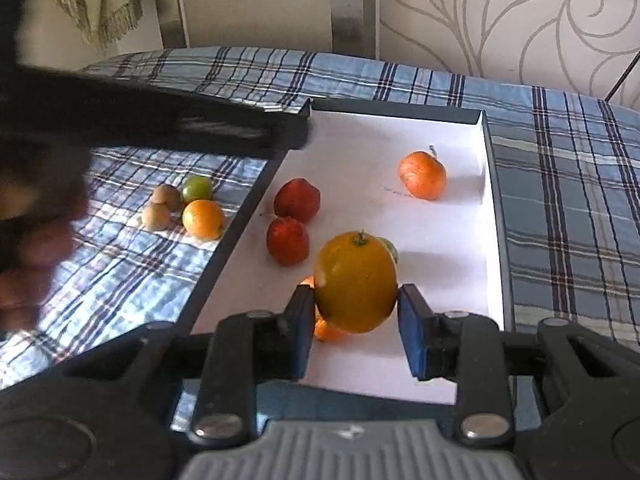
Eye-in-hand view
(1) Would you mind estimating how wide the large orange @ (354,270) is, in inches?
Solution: 0.9 inches
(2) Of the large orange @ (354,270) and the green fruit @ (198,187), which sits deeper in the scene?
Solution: the green fruit
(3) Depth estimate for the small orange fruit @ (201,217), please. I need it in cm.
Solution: 32.4 centimeters
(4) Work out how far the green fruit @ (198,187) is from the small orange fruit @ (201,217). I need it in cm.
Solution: 4.4 centimeters
